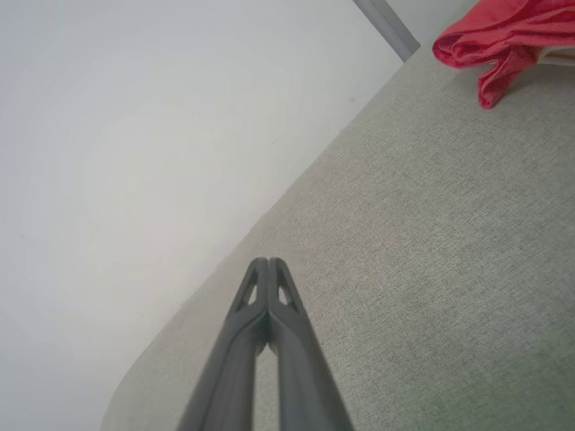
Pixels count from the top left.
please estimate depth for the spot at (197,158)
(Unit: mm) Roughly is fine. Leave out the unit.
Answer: 435
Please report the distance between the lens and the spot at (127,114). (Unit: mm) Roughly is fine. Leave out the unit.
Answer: 385
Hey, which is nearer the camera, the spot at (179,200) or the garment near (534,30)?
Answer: garment near (534,30)
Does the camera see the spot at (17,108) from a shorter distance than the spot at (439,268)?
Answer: No.
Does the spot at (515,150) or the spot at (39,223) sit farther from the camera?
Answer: spot at (39,223)
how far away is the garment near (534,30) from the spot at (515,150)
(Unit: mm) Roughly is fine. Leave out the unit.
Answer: 68
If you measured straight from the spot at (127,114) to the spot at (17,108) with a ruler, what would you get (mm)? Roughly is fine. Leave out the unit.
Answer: 135
